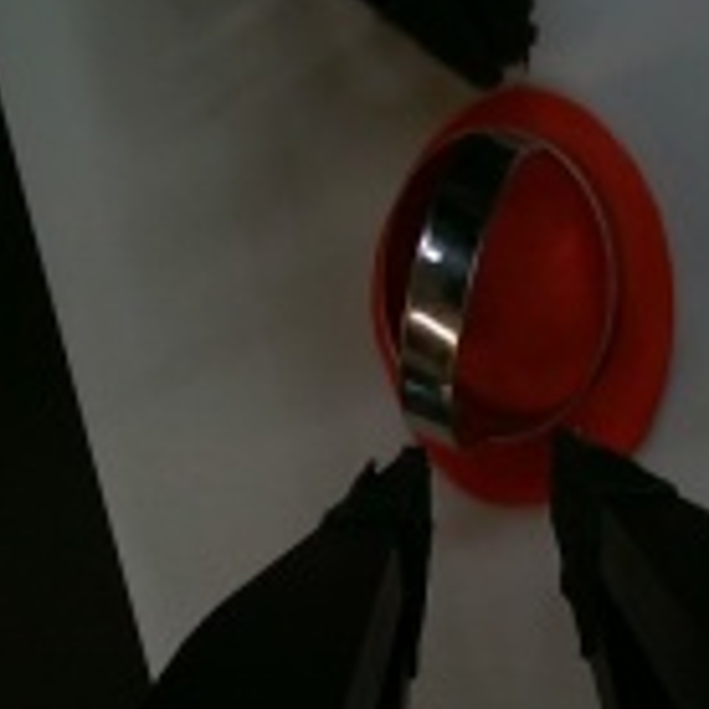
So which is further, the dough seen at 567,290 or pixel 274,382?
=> pixel 274,382
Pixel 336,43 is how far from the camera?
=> about 23.6 centimeters
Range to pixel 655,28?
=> about 20.1 centimeters
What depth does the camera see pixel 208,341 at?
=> about 26.3 centimeters
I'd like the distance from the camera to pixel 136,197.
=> about 26.8 centimeters
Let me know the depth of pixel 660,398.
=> about 20.1 centimeters
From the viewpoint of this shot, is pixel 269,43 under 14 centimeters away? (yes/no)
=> no
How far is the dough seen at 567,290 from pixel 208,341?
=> about 11.7 centimeters
